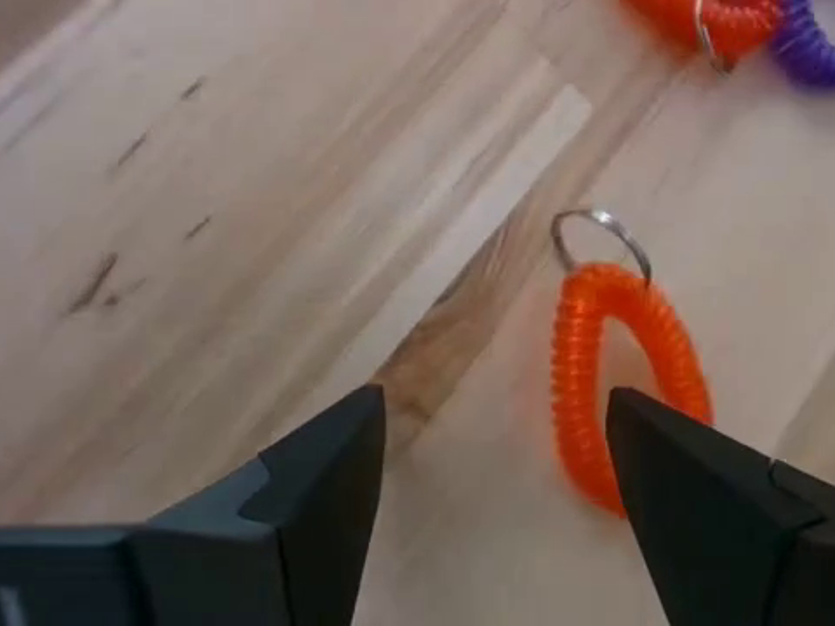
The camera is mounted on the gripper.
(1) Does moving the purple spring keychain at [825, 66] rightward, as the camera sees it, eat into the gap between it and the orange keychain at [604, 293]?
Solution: no
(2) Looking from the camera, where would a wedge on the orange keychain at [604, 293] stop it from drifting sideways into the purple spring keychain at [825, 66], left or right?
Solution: right
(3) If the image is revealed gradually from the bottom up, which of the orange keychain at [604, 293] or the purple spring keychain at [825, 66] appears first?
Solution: the orange keychain
